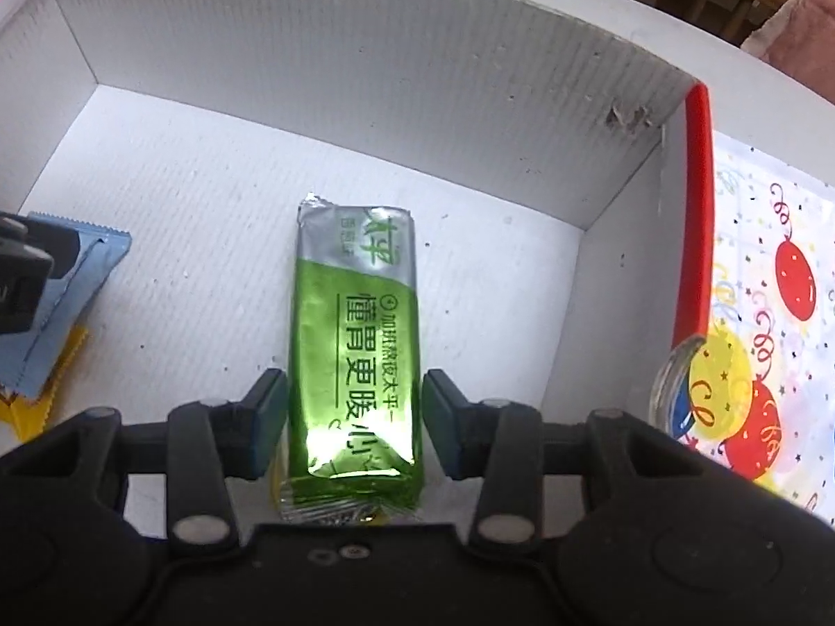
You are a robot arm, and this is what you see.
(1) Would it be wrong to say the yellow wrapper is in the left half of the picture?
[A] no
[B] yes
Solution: A
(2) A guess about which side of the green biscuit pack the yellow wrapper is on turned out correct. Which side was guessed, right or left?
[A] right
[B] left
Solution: B
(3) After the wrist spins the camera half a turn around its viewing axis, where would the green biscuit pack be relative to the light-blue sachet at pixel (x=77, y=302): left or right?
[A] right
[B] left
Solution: B
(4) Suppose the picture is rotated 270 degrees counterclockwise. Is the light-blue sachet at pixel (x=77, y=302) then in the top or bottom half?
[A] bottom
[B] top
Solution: B
